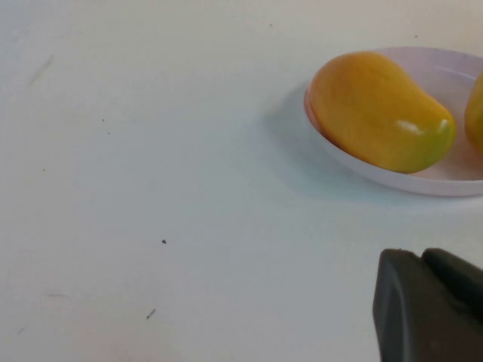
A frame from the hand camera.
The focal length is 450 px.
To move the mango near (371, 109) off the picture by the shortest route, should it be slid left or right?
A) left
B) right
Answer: B) right
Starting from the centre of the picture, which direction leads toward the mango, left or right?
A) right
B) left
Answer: A) right
